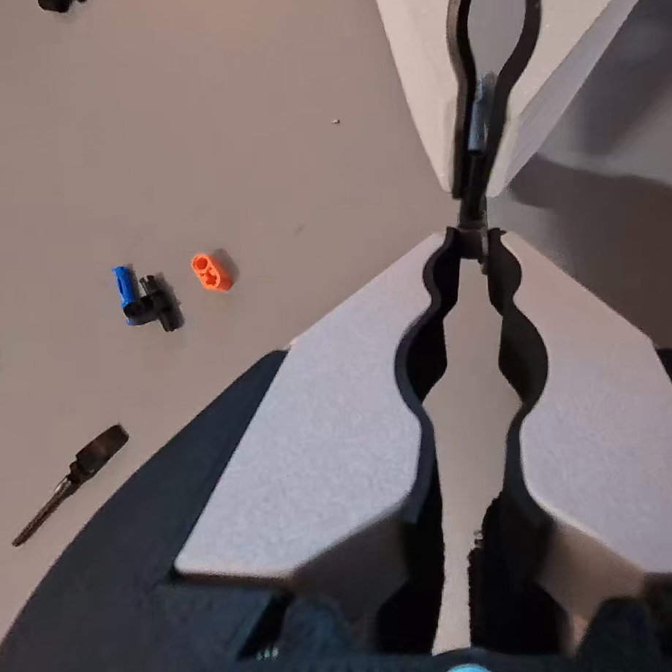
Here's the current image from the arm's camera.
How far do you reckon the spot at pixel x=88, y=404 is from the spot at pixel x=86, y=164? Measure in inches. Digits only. 3.9
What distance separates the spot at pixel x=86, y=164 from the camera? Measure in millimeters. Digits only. 273
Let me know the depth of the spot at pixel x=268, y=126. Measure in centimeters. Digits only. 24.1
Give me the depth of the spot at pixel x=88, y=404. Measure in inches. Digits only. 10.3
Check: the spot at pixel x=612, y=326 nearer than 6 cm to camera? no
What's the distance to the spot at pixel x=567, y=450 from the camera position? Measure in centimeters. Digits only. 7.3
